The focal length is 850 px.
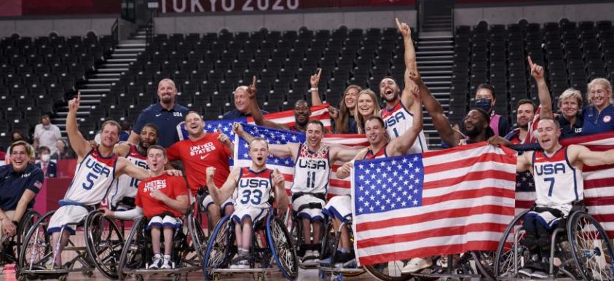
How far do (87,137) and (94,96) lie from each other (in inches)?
163

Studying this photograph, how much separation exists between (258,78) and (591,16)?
31.3 feet

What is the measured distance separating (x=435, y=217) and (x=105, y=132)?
3.18 m

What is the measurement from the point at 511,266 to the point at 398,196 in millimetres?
1138

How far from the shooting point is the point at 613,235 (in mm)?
6720

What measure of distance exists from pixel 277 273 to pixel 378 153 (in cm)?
167

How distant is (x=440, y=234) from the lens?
7.08 metres

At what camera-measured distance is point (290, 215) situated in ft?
27.6

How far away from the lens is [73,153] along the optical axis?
16.5 m

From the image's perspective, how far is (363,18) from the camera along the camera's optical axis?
969 inches

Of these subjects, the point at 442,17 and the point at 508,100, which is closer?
the point at 508,100

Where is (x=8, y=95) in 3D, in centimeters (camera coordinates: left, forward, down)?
(739, 2129, -111)

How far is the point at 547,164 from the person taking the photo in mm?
6656

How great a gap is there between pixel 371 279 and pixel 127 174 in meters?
2.52

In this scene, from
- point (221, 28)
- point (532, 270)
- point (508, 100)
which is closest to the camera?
point (532, 270)

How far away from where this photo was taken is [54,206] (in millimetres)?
14706

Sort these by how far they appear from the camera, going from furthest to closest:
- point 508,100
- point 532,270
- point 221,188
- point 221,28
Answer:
point 221,28, point 508,100, point 221,188, point 532,270

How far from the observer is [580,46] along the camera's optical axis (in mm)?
20927

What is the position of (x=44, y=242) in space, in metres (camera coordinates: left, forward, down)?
(2.41, 7.88, 0.93)

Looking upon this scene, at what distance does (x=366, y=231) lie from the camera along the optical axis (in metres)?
7.33

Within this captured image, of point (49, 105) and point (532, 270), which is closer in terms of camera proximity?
point (532, 270)

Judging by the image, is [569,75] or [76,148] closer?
[76,148]

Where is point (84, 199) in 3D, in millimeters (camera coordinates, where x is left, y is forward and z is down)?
(2065, 7949, 550)
